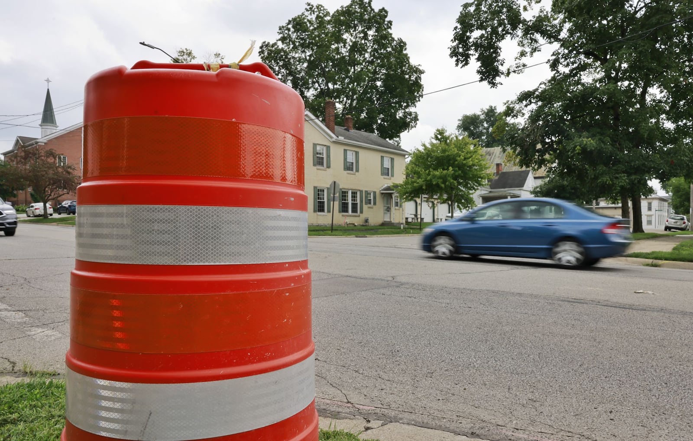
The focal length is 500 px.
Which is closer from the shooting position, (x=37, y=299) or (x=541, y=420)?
(x=541, y=420)

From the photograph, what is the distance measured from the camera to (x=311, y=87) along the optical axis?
50.4 metres

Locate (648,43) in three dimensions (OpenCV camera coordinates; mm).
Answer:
(13033, -7642, 21516)

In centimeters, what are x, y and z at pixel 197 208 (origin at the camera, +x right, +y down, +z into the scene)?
(-45, -4, 149)

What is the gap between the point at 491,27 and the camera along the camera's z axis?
987 inches

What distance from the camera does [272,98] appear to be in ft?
5.45

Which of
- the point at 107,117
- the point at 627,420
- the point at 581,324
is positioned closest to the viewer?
the point at 107,117

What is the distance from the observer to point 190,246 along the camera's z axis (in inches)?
58.5

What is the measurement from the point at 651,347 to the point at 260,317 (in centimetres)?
417

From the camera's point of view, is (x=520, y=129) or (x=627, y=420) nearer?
(x=627, y=420)

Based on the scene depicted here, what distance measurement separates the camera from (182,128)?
1.51 metres

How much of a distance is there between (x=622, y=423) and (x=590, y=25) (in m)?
25.3

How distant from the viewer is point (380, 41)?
5050 cm

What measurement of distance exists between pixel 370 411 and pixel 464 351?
1494mm

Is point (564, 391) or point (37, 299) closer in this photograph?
point (564, 391)

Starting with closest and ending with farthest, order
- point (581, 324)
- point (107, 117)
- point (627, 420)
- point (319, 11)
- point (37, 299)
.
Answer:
point (107, 117) < point (627, 420) < point (581, 324) < point (37, 299) < point (319, 11)

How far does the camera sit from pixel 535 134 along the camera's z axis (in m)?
24.4

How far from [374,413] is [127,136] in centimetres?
225

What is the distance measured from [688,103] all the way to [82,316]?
29.2 meters

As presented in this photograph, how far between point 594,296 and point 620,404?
398 centimetres

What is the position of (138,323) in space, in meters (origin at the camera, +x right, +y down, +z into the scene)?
(-0.61, 0.30, 1.46)

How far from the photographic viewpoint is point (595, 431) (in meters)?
2.79

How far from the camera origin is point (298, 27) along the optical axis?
163 ft
